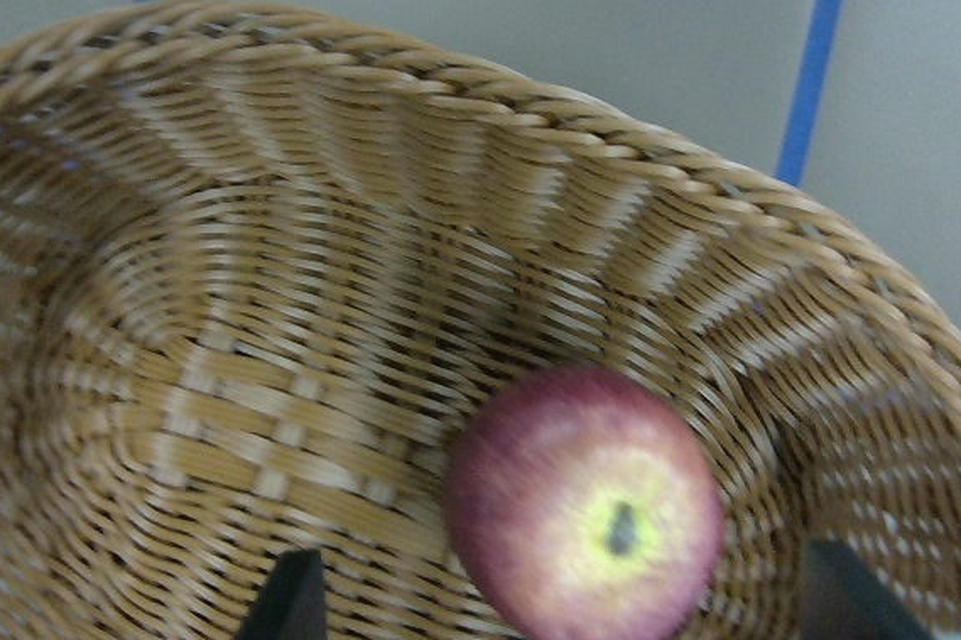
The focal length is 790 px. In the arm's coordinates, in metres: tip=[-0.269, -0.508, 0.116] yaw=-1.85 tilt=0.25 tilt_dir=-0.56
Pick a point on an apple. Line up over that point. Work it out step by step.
Apple: at (585, 517)
Going straight down, the gripper lands at: (534, 522)
Gap right in the picture ≈ 0.013 m
Gap up in the picture ≈ 0.001 m
Picture right, in the arm's axes = (cos(yaw), sin(yaw)) = (cos(-1.85), sin(-1.85)) = (-0.276, -0.961)
Picture up, in the arm's axes = (-sin(yaw), cos(yaw)) = (0.961, -0.276)
Move = gap right * picture right + gap up * picture up = 0.013 * (-0.276, -0.961) + 0.001 * (0.961, -0.276) = (-0.003, -0.013) m
New position = tip + move = (-0.269, -0.508) + (-0.003, -0.013) = (-0.272, -0.521) m
Distance to move = sqrt((-0.003)^2 + (-0.013)^2) = 0.013 m
Already lined up (within 0.02 m)? 0.013 < 0.02, so yes
